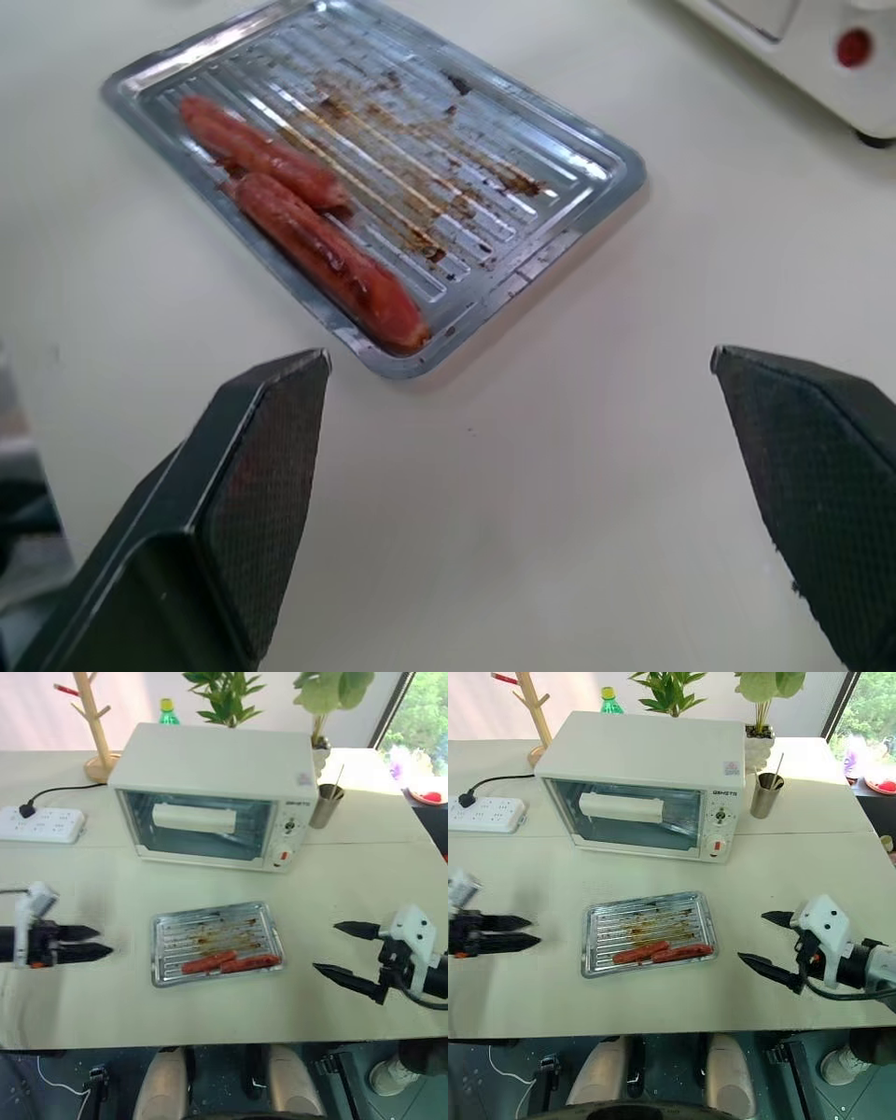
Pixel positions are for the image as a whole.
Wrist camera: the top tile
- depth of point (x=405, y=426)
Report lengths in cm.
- about 18.2 cm
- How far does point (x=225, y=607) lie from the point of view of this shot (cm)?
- about 6.1 cm
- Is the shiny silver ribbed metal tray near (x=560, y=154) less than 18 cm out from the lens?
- no
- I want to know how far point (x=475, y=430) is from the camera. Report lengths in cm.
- about 18.1 cm
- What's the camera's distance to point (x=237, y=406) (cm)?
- about 7.2 cm
